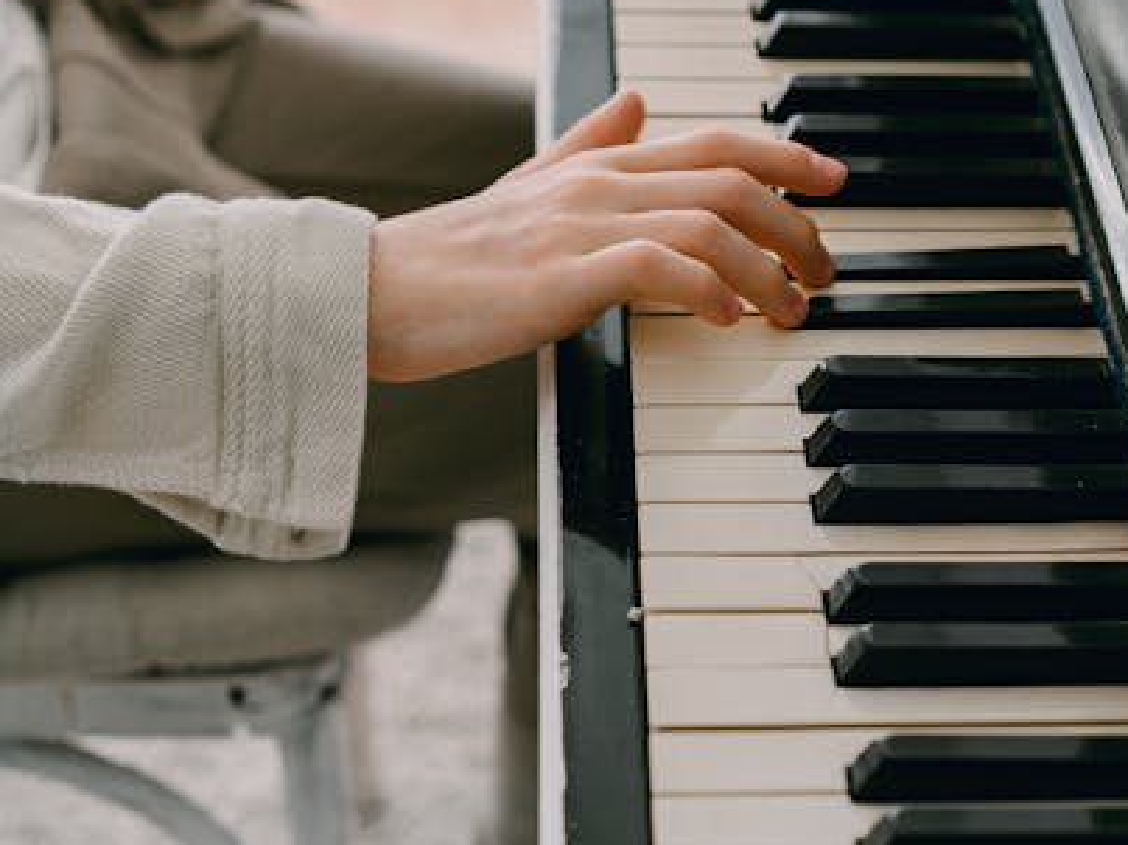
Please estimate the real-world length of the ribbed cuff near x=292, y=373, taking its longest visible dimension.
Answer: Looks like 10.6 cm.
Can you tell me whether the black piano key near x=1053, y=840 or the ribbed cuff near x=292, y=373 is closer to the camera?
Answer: The black piano key is closest.
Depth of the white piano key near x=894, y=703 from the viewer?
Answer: Looks like 85.7 cm.
